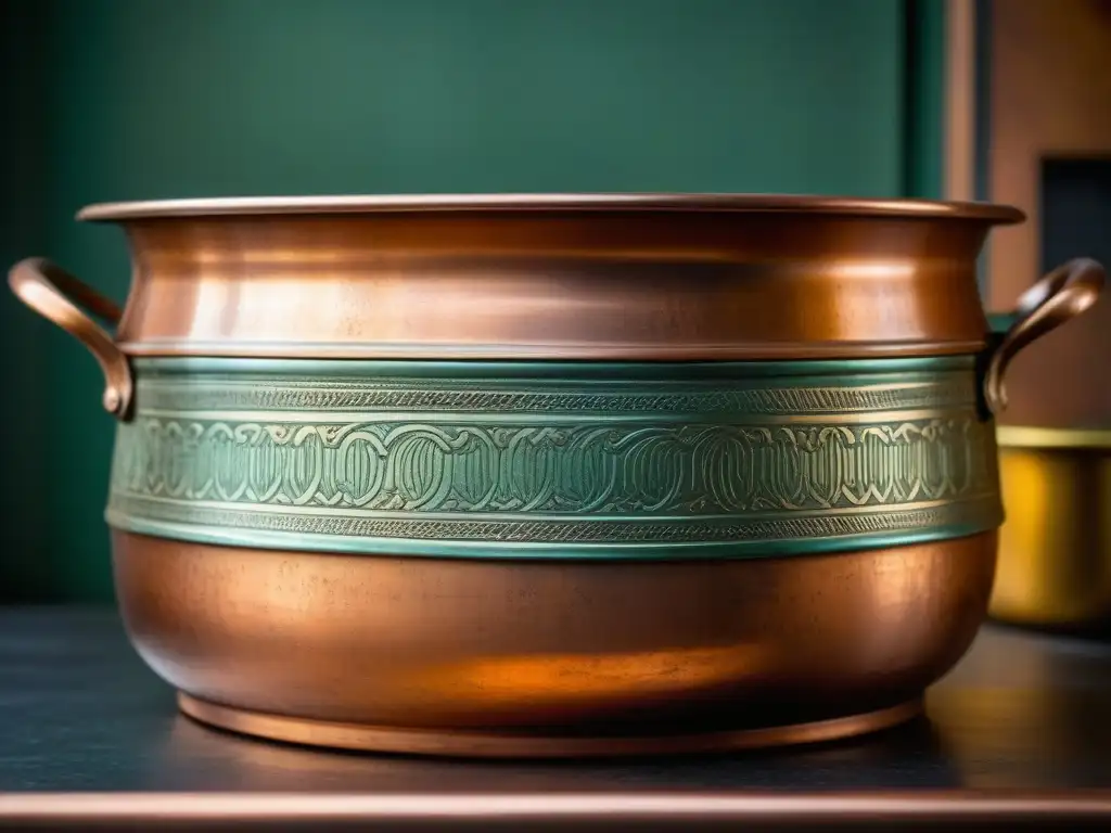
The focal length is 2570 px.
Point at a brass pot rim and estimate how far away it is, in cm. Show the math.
Location: (550, 200)
Edges: (84, 214), (1023, 214)
Span in pixels = 1023 - 84 = 939 px
True span ≈ 30.7 cm
Distance from the camera = focal length · true span / span in pixels = 2570 · 30.7 / 939 = 84.0 cm
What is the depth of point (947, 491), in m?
0.911
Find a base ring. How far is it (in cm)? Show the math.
Location: (534, 742)
Edges: (178, 703), (917, 714)
Span in pixels = √((917 - 178)² + (714 - 703)²) = 739 px
True span ≈ 25.7 cm
Distance from the camera = focal length · true span / span in pixels = 2570 · 25.7 / 739 = 89.4 cm
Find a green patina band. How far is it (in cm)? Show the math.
Location: (554, 457)
Edges: (114, 457), (994, 457)
Span in pixels = 994 - 114 = 880 px
True span ≈ 29.4 cm
Distance from the camera = focal length · true span / span in pixels = 2570 · 29.4 / 880 = 85.9 cm
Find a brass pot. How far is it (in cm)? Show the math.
Location: (554, 460)
Edges: (119, 460), (990, 460)
Span in pixels = 990 - 119 = 871 px
True span ≈ 29.2 cm
Distance from the camera = focal length · true span / span in pixels = 2570 · 29.2 / 871 = 86.2 cm
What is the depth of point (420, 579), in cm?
85.0
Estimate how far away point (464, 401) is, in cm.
84.9
